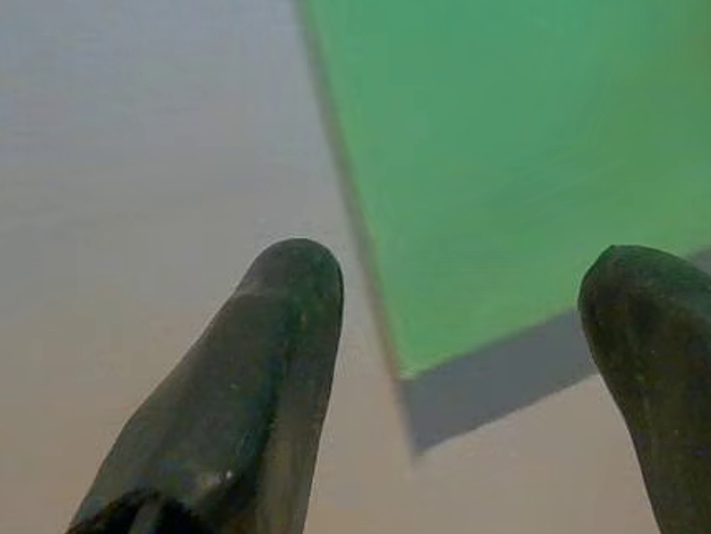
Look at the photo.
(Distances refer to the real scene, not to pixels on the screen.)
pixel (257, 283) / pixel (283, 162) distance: 0.180 metres
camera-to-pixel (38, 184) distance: 0.241 metres
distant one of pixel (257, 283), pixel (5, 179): Pixel (5, 179)
